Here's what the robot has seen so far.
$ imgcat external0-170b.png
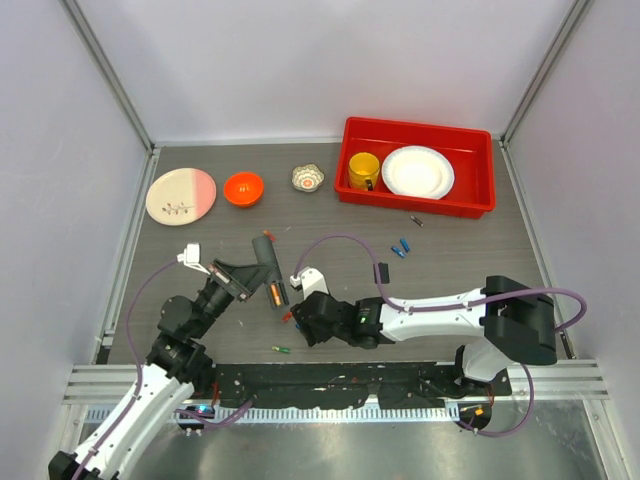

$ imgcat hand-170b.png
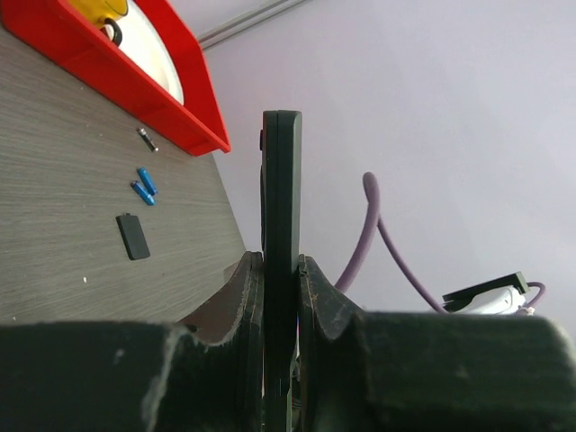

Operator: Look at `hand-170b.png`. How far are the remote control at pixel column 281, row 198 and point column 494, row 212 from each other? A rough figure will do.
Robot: Between the remote control at pixel column 281, row 198 and point column 494, row 212, the distance is 0.82 meters.
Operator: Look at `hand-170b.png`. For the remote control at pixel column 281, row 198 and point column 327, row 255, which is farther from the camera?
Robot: Between the remote control at pixel column 281, row 198 and point column 327, row 255, the greater distance from the camera belongs to point column 327, row 255.
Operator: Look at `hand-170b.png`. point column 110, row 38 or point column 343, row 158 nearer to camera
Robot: The nearer to the camera, of point column 110, row 38 and point column 343, row 158, is point column 110, row 38.
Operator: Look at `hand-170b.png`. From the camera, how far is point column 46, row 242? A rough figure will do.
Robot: From the look of it, point column 46, row 242 is 0.31 meters from the camera.
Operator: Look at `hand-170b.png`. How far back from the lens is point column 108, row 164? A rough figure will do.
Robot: The distance between the lens and point column 108, row 164 is 0.44 meters.
